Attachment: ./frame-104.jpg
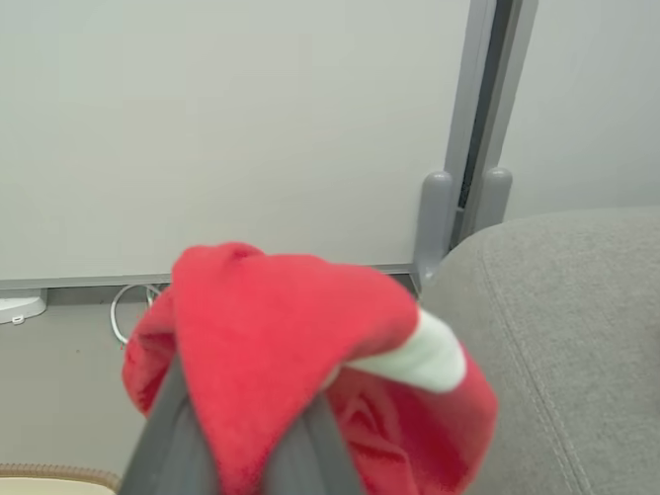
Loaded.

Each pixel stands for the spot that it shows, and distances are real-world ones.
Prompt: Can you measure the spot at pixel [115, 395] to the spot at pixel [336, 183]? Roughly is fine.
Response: 45 cm.

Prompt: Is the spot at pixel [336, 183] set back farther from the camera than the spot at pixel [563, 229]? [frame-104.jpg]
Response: Yes.

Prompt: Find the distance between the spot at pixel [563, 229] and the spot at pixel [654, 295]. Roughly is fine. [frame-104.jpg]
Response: 9 cm.

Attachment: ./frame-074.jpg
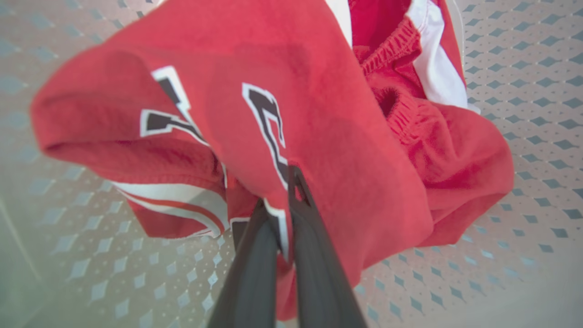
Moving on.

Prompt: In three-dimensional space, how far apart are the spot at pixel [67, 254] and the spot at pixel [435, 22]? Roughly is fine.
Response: 23 cm.

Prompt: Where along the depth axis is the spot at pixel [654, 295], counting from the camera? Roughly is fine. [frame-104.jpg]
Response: 33 cm.

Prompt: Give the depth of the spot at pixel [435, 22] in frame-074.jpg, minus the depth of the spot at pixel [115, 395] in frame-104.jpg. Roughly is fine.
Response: -53 cm.

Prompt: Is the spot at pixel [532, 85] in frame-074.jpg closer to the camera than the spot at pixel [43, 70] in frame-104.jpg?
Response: Yes.

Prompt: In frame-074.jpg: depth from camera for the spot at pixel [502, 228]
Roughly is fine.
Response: 14 cm.

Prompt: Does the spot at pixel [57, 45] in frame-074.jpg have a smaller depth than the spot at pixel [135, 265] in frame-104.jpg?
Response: Yes.

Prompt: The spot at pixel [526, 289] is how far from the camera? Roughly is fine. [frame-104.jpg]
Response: 36 cm.

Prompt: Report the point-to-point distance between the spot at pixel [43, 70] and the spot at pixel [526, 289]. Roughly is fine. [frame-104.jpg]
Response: 59 cm.

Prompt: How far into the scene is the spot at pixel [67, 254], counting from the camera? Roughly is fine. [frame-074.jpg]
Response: 9 cm.

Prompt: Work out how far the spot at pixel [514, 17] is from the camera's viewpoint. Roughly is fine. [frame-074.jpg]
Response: 14 cm.

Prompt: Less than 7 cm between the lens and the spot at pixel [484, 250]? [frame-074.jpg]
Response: No.

